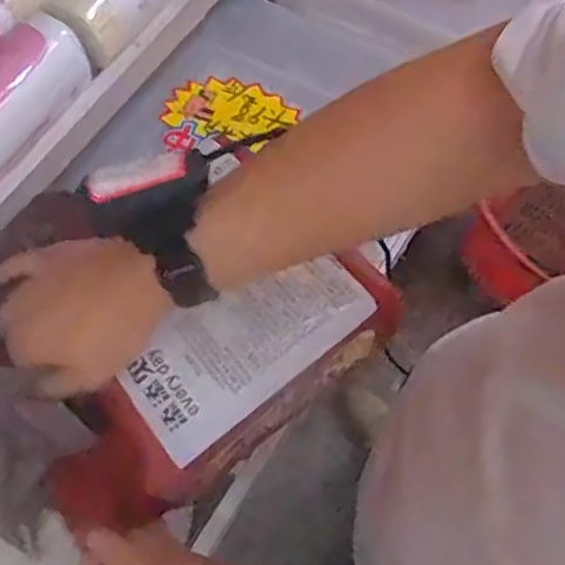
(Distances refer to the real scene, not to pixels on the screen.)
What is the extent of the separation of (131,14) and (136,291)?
0.248 m

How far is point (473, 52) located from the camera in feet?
1.160

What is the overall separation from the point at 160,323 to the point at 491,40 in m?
0.267

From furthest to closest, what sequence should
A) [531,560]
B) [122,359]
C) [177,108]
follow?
[177,108] > [122,359] > [531,560]

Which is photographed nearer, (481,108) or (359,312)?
(481,108)

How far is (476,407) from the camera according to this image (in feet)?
1.254

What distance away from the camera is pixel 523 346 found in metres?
0.376

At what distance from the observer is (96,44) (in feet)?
1.692

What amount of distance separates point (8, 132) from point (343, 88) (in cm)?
34.0

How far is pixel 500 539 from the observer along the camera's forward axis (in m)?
0.313

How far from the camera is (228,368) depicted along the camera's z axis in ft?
1.475

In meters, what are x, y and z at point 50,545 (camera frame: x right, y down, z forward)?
(-0.183, 0.206, 0.520)

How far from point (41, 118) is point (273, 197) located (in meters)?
0.231

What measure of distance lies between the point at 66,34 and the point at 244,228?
242mm

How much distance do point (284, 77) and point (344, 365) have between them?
330mm

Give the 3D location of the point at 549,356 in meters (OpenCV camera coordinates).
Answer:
(0.133, 0.036, 0.351)

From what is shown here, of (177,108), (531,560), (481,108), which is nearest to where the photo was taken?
(531,560)

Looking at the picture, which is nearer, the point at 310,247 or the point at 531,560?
the point at 531,560

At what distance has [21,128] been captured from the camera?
0.490m

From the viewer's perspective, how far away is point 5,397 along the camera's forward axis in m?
0.439

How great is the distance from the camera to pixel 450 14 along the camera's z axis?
0.697m

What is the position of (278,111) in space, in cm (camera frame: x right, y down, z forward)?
(-0.5, -17.4, 66.1)

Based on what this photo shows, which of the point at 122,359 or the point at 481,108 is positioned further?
the point at 122,359
